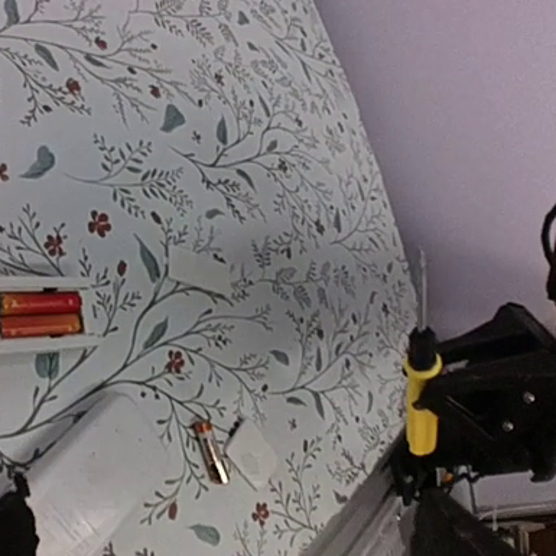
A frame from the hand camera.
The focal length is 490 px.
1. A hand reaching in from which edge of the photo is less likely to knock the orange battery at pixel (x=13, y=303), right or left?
right
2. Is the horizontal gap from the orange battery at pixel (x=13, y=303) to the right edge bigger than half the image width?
yes
